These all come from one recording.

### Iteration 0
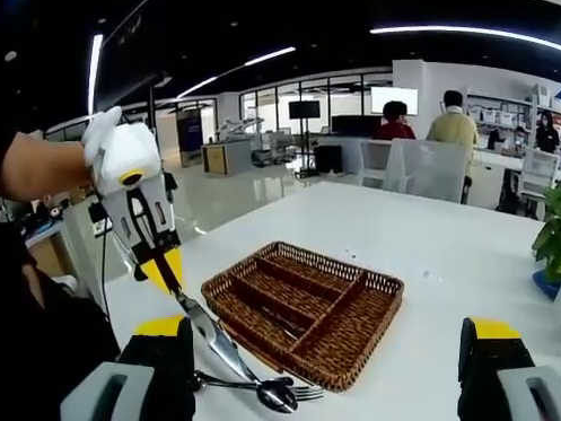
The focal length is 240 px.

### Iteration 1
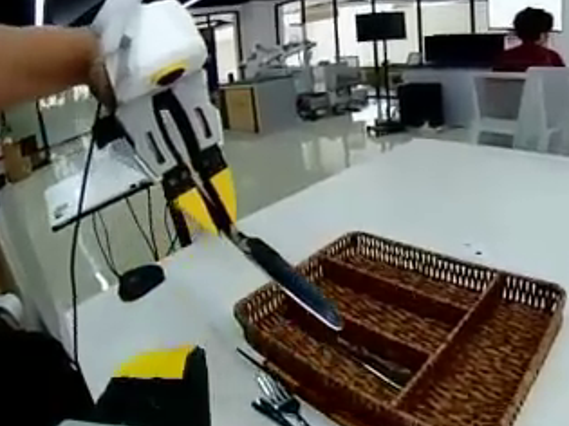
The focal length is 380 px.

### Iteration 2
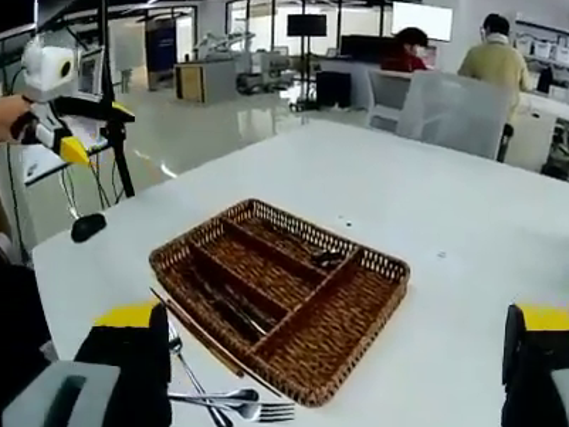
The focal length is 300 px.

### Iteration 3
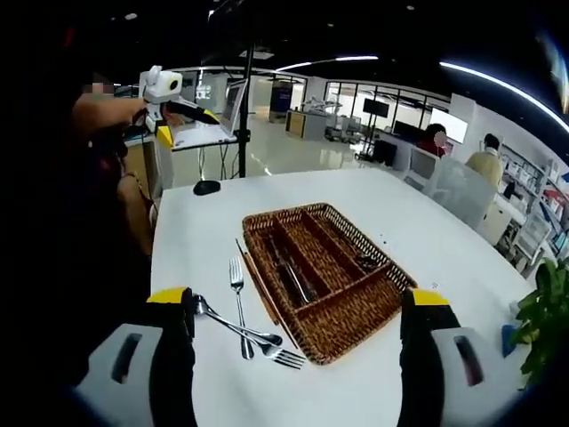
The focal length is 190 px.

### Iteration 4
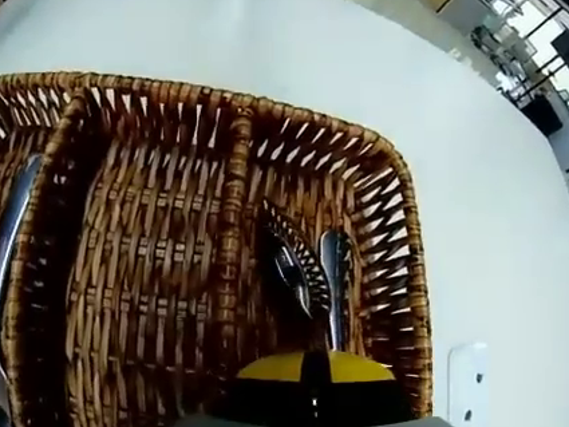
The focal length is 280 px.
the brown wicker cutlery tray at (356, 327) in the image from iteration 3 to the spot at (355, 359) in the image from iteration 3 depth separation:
4.6 centimetres
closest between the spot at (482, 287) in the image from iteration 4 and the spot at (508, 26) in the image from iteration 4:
The spot at (482, 287) in the image from iteration 4
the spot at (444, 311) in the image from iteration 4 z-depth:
18.1 centimetres
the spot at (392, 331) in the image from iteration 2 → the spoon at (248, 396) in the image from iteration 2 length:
22.0 centimetres
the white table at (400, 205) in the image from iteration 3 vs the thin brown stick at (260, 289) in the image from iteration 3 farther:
The white table
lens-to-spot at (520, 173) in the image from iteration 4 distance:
32.4 centimetres
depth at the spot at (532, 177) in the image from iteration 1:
85.7 centimetres
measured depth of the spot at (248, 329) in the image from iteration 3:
26.2 centimetres
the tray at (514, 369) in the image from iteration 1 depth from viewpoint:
34.2 centimetres
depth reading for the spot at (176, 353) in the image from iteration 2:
37.9 centimetres
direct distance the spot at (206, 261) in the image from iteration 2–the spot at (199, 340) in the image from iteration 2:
14.4 centimetres
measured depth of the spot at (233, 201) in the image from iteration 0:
384.2 centimetres
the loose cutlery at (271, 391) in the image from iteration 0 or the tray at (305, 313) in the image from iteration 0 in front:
The loose cutlery
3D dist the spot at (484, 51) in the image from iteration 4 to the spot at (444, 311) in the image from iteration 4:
577.6 centimetres
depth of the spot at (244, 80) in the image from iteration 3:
62.2 centimetres
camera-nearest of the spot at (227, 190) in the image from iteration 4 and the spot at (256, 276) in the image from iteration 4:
The spot at (227, 190) in the image from iteration 4
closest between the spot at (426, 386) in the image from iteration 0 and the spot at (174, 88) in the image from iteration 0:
The spot at (426, 386) in the image from iteration 0
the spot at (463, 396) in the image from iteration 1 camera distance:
33.6 centimetres
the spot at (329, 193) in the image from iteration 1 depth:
93.8 centimetres
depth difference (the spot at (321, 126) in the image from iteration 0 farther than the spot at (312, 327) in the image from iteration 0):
563.4 centimetres
